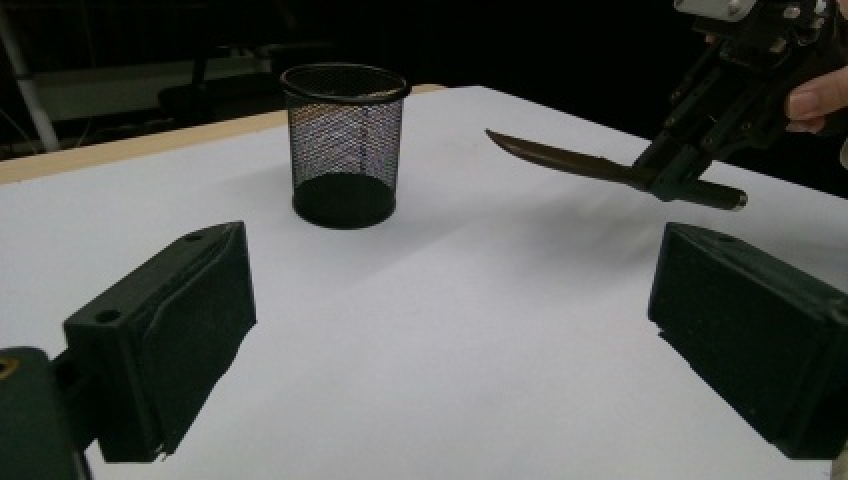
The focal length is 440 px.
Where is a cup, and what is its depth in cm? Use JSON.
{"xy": [341, 183], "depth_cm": 30.4}
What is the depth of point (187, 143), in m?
0.461
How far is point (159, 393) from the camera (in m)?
0.064
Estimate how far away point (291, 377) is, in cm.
21.4
